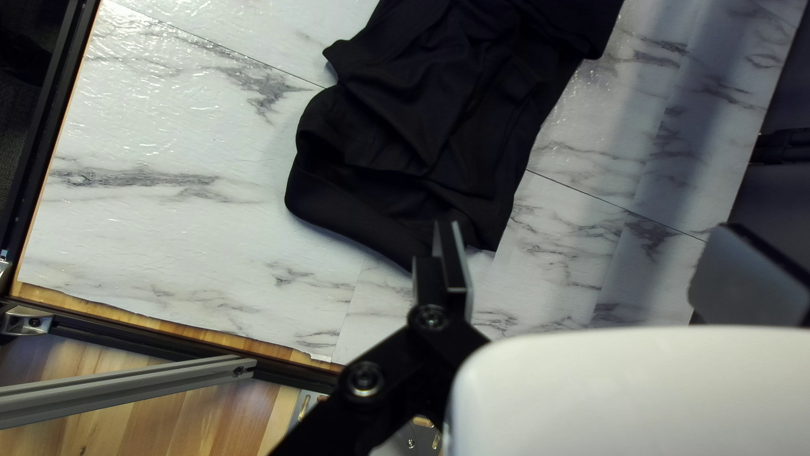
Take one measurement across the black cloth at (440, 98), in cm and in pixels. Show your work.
Actual size ~ 24.3 cm
Edge pixels: (330, 46), (532, 143)
Size in the image = sqrt((532 - 330)**2 + (143 - 46)**2) = 224 px
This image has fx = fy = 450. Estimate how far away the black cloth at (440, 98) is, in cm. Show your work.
Depth = focal length * actual size / size in the image = 450 * 24.3 / 224 = 48.8 cm
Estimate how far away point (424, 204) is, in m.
0.48
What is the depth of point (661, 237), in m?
0.58
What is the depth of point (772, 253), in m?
0.12
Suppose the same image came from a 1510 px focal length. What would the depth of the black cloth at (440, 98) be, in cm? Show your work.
Depth = focal length * actual size / size in the image = 1510 * 24.3 / 224 = 163.8 cm
